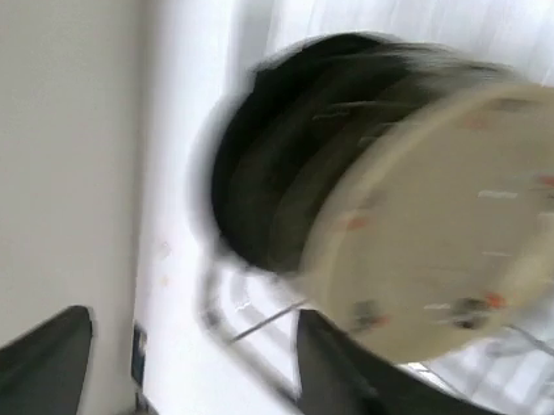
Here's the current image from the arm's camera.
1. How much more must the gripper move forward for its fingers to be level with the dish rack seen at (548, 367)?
6.6 centimeters
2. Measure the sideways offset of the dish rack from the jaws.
right 21.0 centimeters
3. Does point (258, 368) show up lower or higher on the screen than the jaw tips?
lower
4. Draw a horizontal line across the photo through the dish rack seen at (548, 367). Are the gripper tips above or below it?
above
